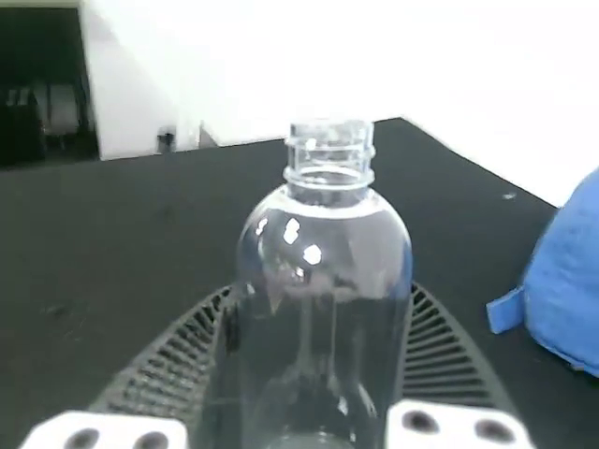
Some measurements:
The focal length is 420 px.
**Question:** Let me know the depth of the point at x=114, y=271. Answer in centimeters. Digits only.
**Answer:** 25.6

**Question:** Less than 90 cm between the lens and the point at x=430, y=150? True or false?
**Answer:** True.

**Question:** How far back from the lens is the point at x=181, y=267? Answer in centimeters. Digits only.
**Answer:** 26.4

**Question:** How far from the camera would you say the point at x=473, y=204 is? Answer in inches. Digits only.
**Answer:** 14.5

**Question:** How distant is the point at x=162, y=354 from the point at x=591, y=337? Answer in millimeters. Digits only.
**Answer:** 213

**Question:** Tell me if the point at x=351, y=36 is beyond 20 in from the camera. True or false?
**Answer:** True.

